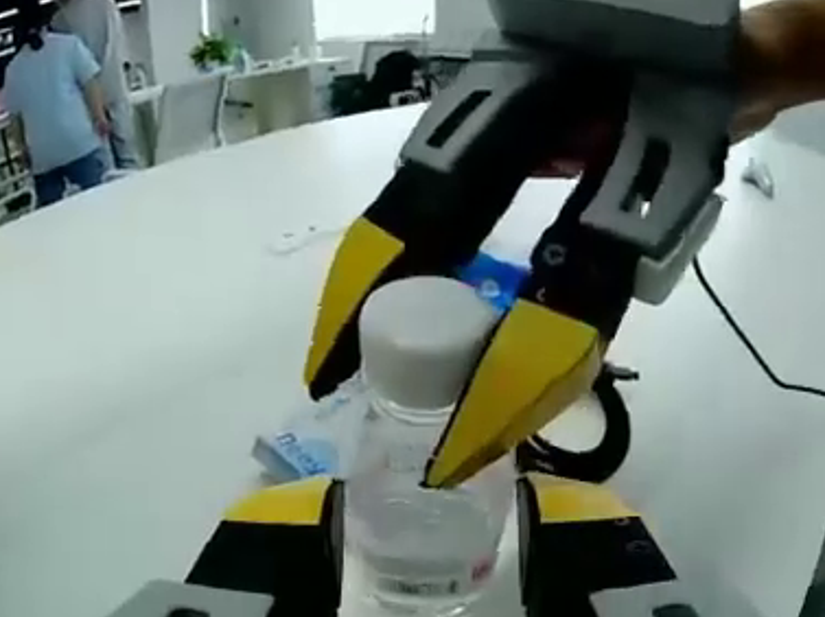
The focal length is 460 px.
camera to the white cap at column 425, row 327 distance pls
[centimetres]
Roughly 10.2 centimetres from the viewpoint.
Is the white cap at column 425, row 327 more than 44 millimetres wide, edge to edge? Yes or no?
no
